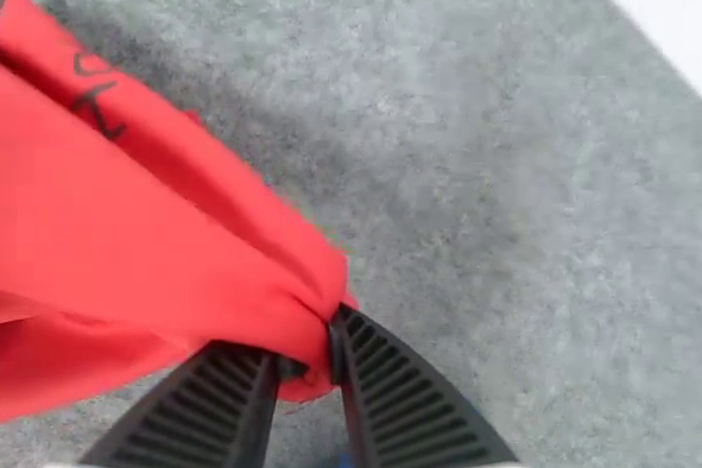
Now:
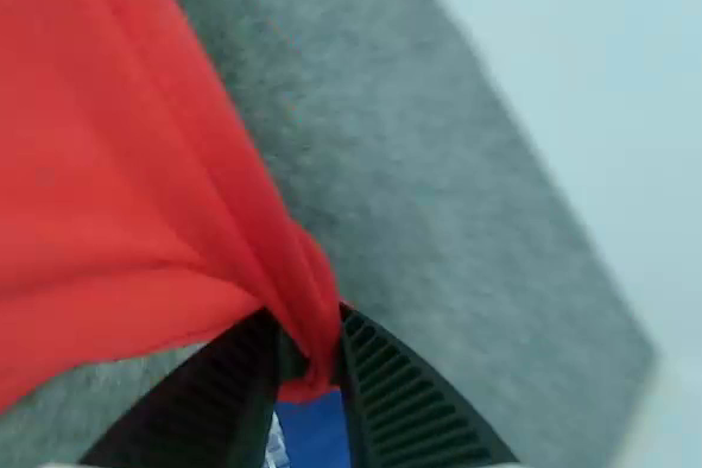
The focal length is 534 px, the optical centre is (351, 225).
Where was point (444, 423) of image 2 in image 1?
on the gripper
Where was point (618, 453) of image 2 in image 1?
out of view
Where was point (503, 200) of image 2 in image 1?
[622, 135]
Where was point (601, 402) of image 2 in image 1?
out of view
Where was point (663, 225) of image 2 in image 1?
out of view
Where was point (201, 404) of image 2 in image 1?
on the gripper
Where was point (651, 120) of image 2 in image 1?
out of view
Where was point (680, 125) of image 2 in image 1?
out of view
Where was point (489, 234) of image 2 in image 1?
[608, 191]
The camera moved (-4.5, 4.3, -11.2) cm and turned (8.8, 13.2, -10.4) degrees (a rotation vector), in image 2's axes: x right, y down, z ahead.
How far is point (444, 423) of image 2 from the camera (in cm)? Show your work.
In image 1: it moves with the camera, so can't triangulate
Estimated depth ≈ 9.1 cm
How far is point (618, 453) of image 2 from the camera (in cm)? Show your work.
In image 1: out of view, so can't triangulate
Estimated depth ≈ 53.3 cm
